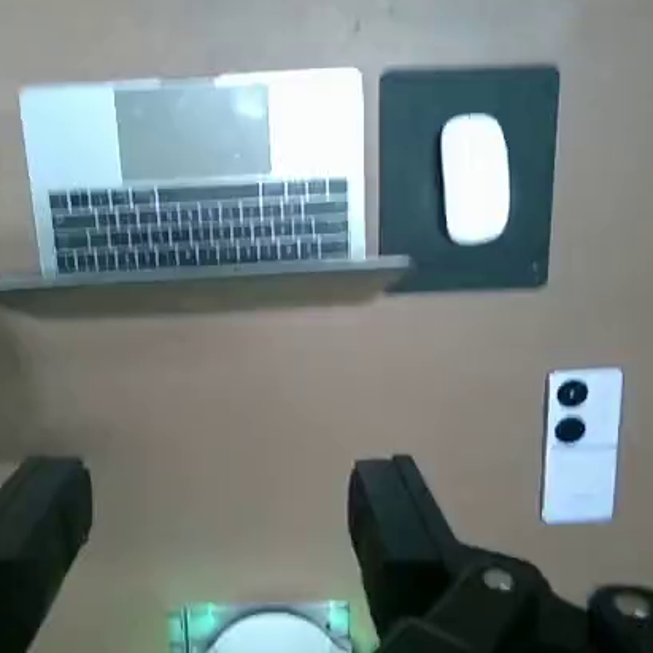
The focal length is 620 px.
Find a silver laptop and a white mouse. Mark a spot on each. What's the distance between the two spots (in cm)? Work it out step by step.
Silver laptop: pixel (235, 169), depth ≈ 56.1 cm
White mouse: pixel (472, 143), depth ≈ 54.3 cm
Offset in the image plane ≈ 21.1 cm
Depth offset = 56.1 - 54.3 = 1.8 cm
Total distance = sqrt(offset in the image plane^2 + depth offset^2) = sqrt(21.1^2 + 1.8^2) = 21.2 cm
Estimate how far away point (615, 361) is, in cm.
60.8
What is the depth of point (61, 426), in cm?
61.6
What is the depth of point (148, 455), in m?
0.623
